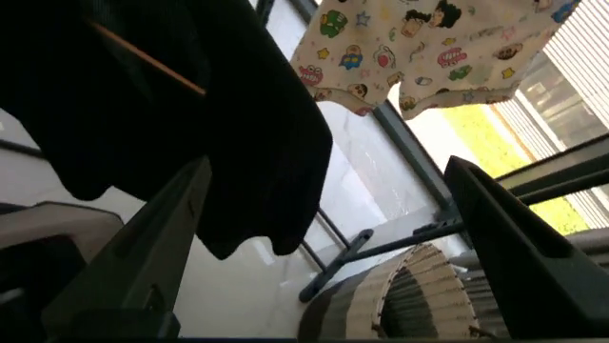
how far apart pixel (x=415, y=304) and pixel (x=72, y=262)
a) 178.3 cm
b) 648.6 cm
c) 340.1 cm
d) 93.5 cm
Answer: d
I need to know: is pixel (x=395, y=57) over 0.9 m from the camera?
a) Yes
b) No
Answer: b
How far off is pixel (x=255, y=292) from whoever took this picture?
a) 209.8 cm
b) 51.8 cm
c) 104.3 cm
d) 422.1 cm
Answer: c
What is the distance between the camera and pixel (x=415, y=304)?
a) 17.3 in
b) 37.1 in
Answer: b
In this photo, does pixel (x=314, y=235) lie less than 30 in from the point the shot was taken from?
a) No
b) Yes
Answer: a
